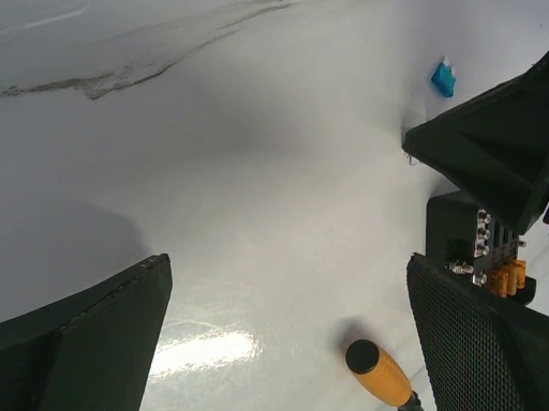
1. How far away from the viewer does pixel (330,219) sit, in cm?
21.0cm
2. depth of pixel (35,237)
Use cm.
13.7cm
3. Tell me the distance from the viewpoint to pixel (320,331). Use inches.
8.6in
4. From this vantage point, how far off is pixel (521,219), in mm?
181mm
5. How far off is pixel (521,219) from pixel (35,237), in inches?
7.5in
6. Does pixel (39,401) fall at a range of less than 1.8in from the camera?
no
